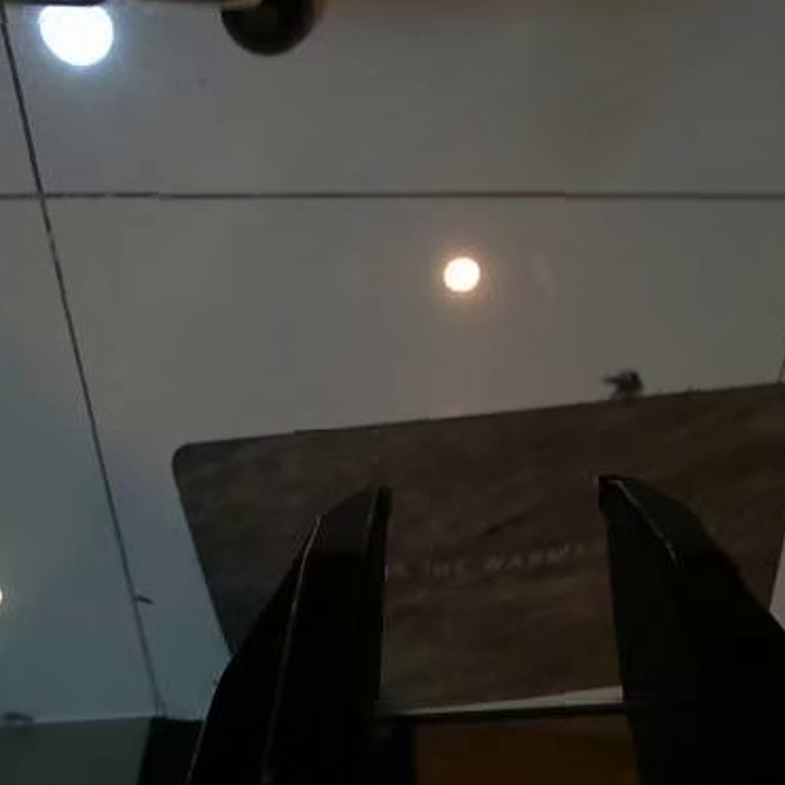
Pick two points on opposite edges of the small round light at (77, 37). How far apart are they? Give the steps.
Actual span ≈ 4.7 cm
Edges: (41, 37), (113, 37)
Span in the image = 113 - 41 = 72 px
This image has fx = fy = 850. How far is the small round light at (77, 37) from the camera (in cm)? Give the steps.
Distance from the camera = focal length · actual span / span in the image = 850 · 4.7 / 72 = 55.5 cm
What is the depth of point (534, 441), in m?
0.76
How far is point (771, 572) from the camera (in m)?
0.87
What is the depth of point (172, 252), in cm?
64.2
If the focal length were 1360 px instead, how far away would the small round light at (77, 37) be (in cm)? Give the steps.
Distance from the camera = focal length · actual span / span in the image = 1360 · 4.7 / 72 = 88.8 cm
